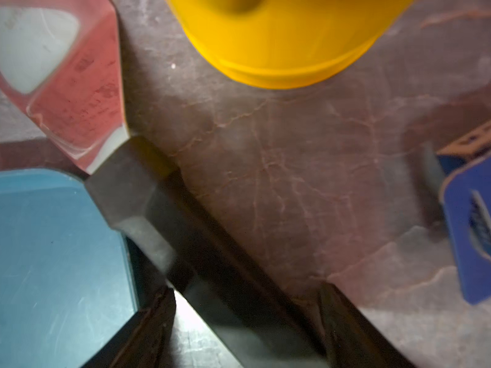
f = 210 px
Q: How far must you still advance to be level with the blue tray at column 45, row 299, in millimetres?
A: 6 millimetres.
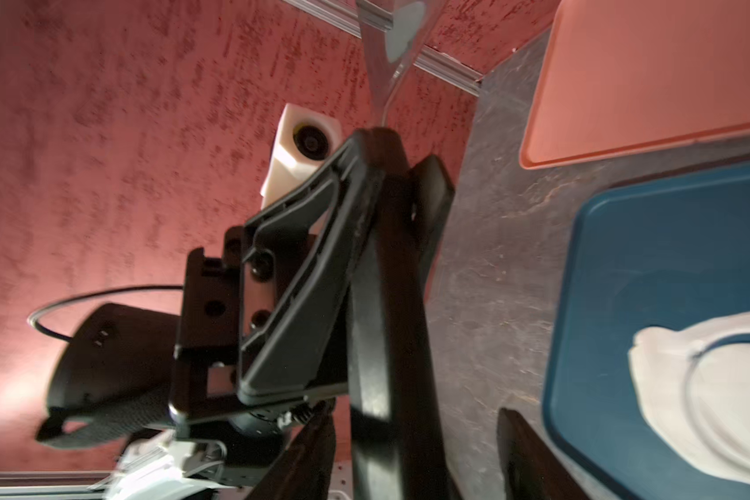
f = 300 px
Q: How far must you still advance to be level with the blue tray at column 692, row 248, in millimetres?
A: 169 millimetres.
